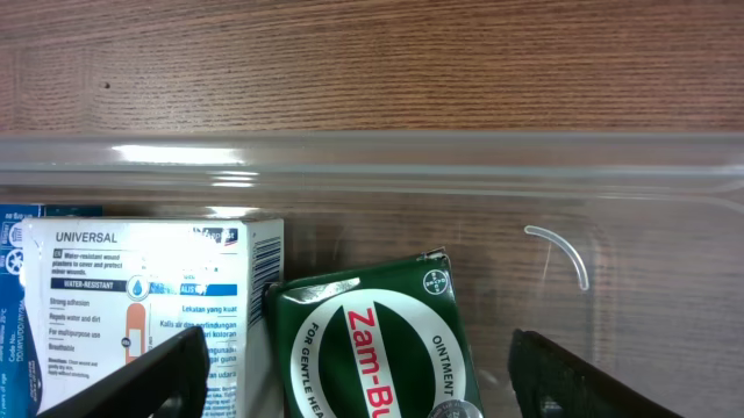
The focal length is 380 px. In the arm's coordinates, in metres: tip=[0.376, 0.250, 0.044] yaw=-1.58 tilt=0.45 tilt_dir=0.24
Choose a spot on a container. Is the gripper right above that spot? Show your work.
Container: pixel (621, 282)
Where the gripper would land: (376, 322)
Error right in the image ≈ 0.087 m
Error up in the image ≈ 0.009 m
Image right, in the arm's axes = (cos(yaw), sin(yaw)) = (cos(-1.58), sin(-1.58)) = (-0.009, -1.000)
Image up, in the arm's axes = (-sin(yaw), cos(yaw)) = (1.000, -0.009)
Move = error right · image right + error up · image up = 0.087 · (-0.009, -1.000) + 0.009 · (1.000, -0.009) = (0.008, -0.087) m
New position = tip + move = (0.376, 0.250) + (0.008, -0.087) = (0.384, 0.163) m
Distance to move = √(0.008² + (-0.087)²) = 0.087 m
Lined up (within 0.02 m)? 0.087 ≥ 0.02, so no
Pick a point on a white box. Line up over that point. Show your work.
White box: pixel (130, 279)
Where the gripper would land: (376, 322)
Error right in the image ≈ -0.075 m
Error up in the image ≈ 0.012 m
Image right, in the arm's axes = (cos(yaw), sin(yaw)) = (cos(-1.58), sin(-1.58)) = (-0.009, -1.000)
Image up, in the arm's axes = (-sin(yaw), cos(yaw)) = (1.000, -0.009)
Move = error right · image right + error up · image up = -0.075 · (-0.009, -1.000) + 0.012 · (1.000, -0.009) = (0.013, 0.075) m
New position = tip + move = (0.376, 0.250) + (0.013, 0.075) = (0.389, 0.325) m
Distance to move = √(0.013² + 0.075²) = 0.076 m
Lined up already (within 0.02 m)? 0.076 ≥ 0.02, so no
